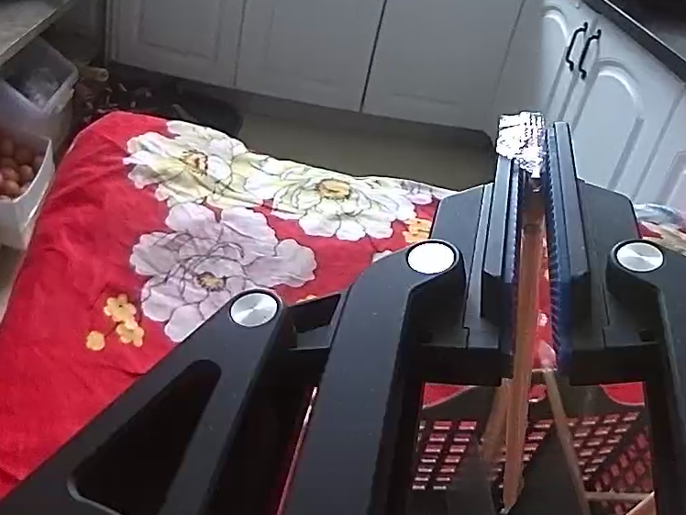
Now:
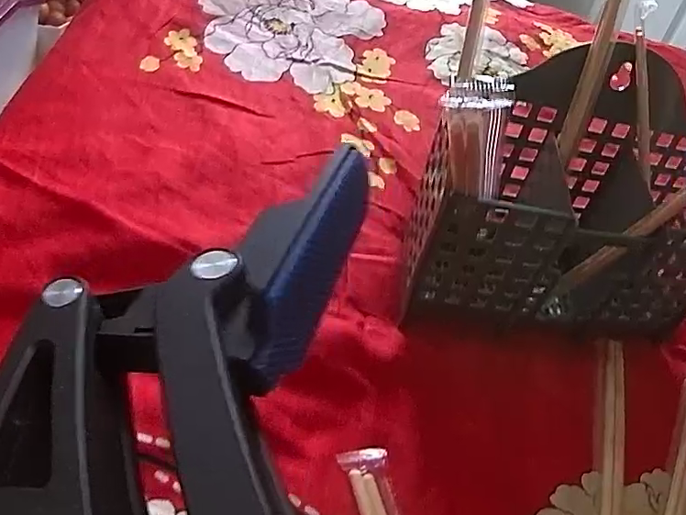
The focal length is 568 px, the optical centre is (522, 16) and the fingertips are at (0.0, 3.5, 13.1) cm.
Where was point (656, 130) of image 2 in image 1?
[578, 418]
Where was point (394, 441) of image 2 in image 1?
out of view
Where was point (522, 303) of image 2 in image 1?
out of view
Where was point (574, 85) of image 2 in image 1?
[490, 404]
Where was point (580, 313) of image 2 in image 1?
out of view
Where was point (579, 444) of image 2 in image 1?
out of view
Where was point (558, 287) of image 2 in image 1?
out of view
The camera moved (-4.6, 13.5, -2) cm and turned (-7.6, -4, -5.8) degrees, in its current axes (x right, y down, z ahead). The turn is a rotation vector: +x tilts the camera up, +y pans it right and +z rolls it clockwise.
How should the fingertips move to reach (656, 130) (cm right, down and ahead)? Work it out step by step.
Match in image 1: (578, 418)
Lens distortion: too large to triangulate
Depth by eye ≈ 31.7 cm
Right of the camera ≈ 7.7 cm
Down from the camera ≈ 6.6 cm
Offset = (right, down, depth) − fingertips = (7.7, 6.6, 31.7) − (0.0, 3.5, 13.1) = (7.7, 3.1, 18.6) cm
Between the fingers? no
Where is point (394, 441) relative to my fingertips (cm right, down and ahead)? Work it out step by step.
Match in image 1: out of view, so can't triangulate
Depth by eye ≈ 20.3 cm
Right of the camera ≈ -5.9 cm
Down from the camera ≈ 19.7 cm
Offset = (right, down, depth) − fingertips = (-5.9, 19.7, 20.3) − (0.0, 3.5, 13.1) = (-5.9, 16.2, 7.2) cm
Between the fingers? no
